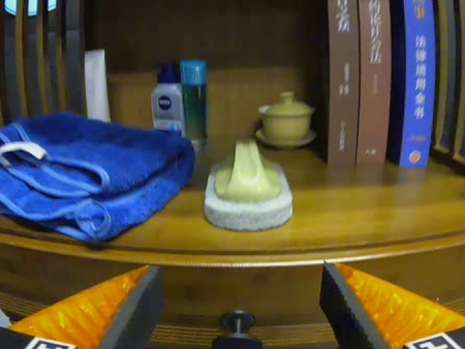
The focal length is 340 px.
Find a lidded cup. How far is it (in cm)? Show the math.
Location: (286, 120)
Endpoints: (259, 119), (311, 119)
Size in pixels = 311 - 259 = 52 px
Physical size ≈ 7.2 cm
Depth = focal length * physical size / size in pixels = 340 * 7.2 / 52 = 47.1 cm
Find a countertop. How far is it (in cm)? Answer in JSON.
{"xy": [389, 207], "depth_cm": 27.9}
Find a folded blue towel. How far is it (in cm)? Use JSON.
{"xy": [84, 173], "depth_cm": 25.8}
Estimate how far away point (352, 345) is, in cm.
8.7
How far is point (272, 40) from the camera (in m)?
0.519
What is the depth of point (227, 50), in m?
0.525
